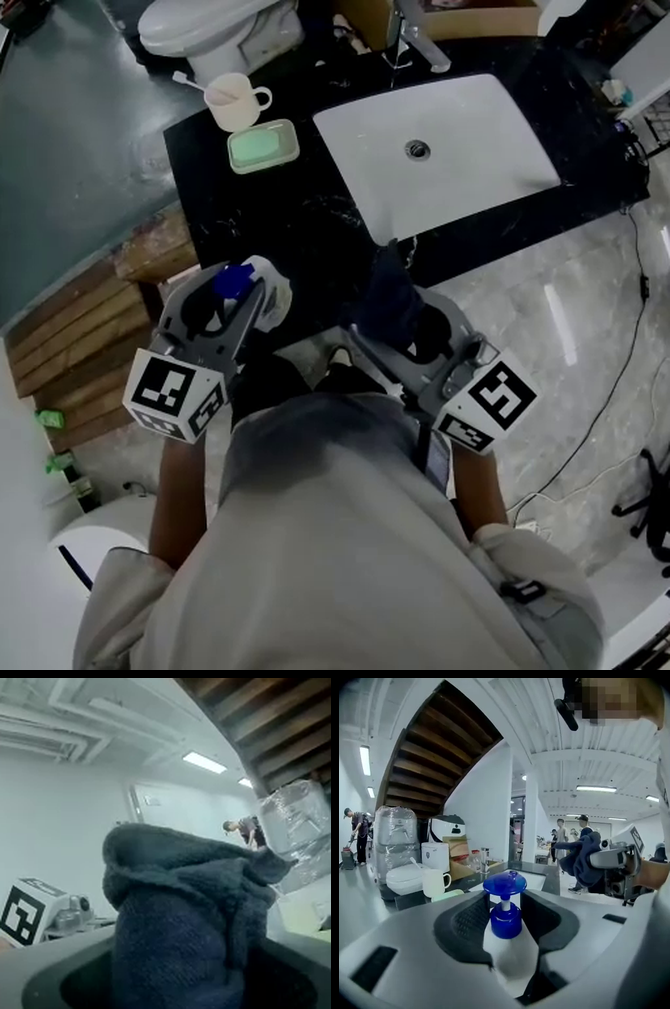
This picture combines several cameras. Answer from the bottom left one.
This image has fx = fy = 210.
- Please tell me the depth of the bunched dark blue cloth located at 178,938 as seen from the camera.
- Approx. 0.07 metres.
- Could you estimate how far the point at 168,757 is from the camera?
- Approx. 2.79 metres.
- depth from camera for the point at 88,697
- Approx. 1.72 metres.
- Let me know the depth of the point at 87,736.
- Approx. 1.96 metres.
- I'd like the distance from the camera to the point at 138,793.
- Approx. 2.70 metres.
